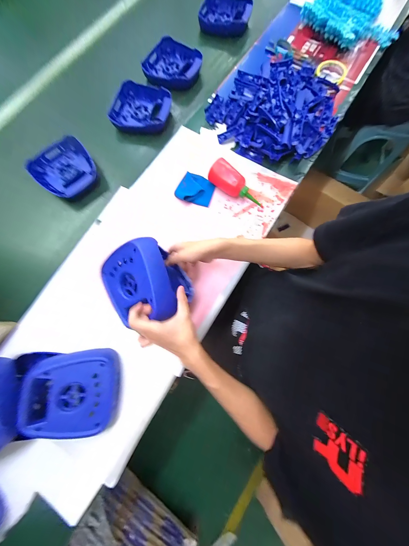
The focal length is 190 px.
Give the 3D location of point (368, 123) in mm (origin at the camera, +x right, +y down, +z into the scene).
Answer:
(883, -804, 1006)

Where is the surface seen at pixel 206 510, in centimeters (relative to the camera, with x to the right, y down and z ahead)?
(1.0, 129.6, 102.1)

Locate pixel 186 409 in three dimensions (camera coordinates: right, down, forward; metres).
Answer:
(-0.129, 0.976, 1.337)

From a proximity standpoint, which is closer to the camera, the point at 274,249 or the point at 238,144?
the point at 274,249

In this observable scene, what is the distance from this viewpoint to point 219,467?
1.168m

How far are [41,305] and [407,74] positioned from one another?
5.381ft

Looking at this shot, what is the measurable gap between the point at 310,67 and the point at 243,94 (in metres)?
0.257

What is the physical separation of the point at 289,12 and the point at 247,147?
66.5cm

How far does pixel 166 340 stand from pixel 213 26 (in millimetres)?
1066

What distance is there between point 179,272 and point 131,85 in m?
0.650

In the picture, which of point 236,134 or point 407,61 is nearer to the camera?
point 236,134

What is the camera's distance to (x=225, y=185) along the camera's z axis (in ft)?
1.669

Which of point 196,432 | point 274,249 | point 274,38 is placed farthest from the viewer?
point 196,432

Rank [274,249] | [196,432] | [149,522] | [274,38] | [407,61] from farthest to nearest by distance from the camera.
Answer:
[196,432] > [149,522] > [407,61] > [274,38] > [274,249]

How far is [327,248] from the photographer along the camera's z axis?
0.331m

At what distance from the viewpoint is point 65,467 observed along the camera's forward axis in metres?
0.403

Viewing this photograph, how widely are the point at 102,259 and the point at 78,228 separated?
0.367 feet

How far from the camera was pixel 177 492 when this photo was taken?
1038 millimetres

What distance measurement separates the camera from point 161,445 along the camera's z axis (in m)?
1.148

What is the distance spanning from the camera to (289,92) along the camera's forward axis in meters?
0.580

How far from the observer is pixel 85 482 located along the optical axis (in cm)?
38.8

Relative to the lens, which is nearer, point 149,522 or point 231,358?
point 231,358

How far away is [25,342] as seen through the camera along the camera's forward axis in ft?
1.459
